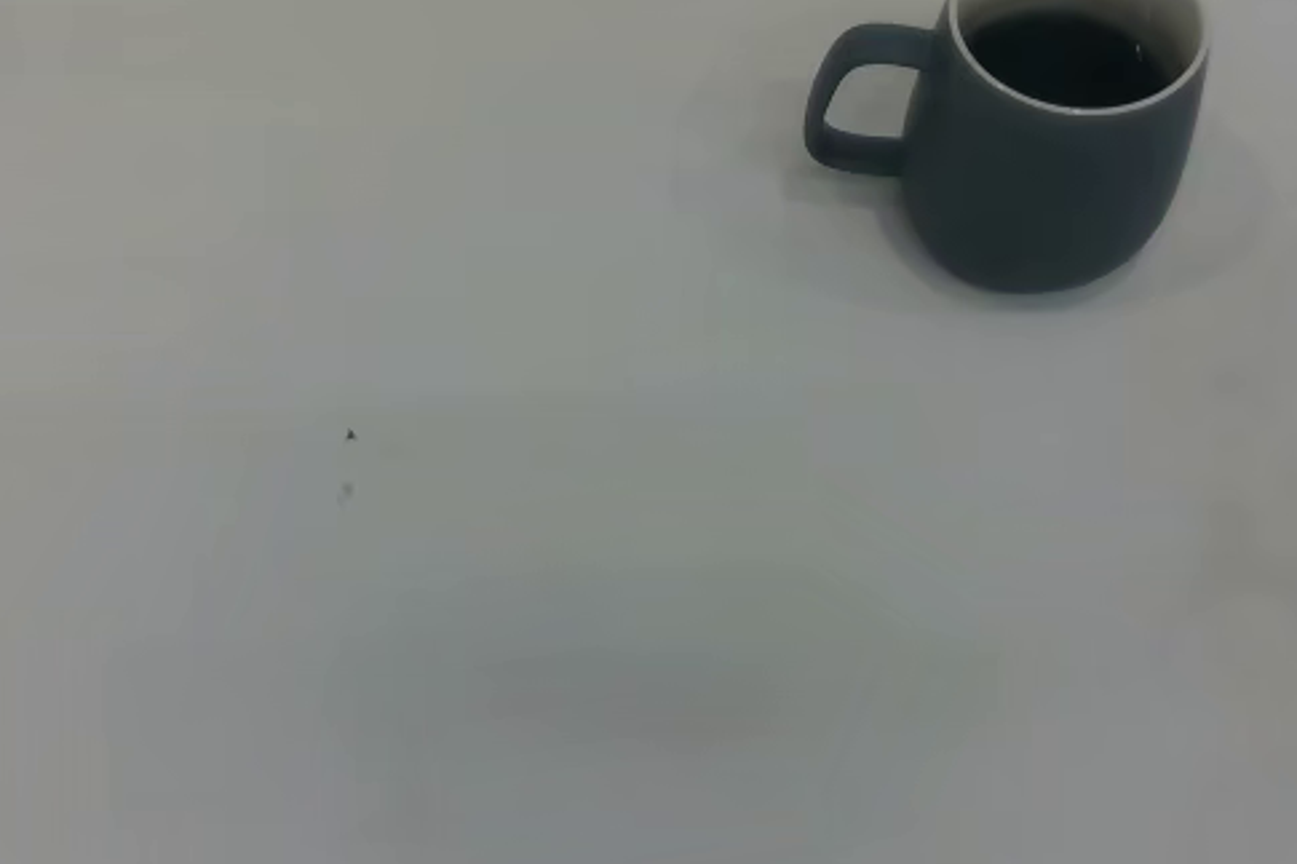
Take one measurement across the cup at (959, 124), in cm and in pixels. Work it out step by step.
Physical size ≈ 12.7 cm
Edges: (806, 124), (1196, 124)
Size in the image = 1196 − 806 = 390 px
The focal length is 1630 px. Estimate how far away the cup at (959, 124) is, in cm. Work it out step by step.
Distance = focal length × physical size / size in the image = 1630 × 12.7 / 390 = 53.1 cm
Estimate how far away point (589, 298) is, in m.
0.567
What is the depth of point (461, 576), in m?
0.517
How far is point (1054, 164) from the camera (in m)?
0.506
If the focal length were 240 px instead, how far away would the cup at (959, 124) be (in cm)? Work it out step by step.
Distance = focal length × physical size / size in the image = 240 × 12.7 / 390 = 7.8 cm
